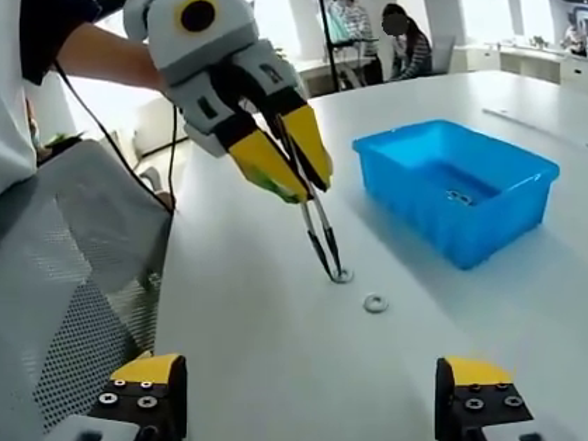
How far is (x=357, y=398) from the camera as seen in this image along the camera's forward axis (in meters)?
0.129

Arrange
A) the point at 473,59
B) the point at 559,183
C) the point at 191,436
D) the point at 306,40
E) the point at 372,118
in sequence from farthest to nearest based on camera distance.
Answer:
the point at 306,40 → the point at 473,59 → the point at 372,118 → the point at 559,183 → the point at 191,436

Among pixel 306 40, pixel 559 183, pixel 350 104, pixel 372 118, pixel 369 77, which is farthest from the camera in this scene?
pixel 306 40

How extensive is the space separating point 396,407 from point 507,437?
0.067 m

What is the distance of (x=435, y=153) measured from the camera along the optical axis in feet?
1.014

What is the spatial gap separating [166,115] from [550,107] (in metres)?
4.497

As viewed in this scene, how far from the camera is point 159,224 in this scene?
0.356 m

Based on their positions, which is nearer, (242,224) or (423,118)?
(242,224)

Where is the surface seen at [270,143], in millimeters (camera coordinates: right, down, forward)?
(-13, -40, 152)

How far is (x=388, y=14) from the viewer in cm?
178.5

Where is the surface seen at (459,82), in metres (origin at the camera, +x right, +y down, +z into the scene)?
(0.496, -0.428, 0.731)

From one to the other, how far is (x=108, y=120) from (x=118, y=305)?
455.8 cm

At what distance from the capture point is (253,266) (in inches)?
9.55

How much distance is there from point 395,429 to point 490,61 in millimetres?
3446

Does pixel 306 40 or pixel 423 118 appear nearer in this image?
pixel 423 118

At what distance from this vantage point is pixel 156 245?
32.9cm

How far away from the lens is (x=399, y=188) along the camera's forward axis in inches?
9.11

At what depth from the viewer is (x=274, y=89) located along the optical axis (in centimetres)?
16.8

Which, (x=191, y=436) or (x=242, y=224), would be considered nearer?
(x=191, y=436)

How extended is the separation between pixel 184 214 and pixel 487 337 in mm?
351

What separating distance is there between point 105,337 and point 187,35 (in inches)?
9.06

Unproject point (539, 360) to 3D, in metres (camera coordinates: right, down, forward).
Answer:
(0.132, 0.076, 0.106)

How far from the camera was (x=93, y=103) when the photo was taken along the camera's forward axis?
3.412 metres
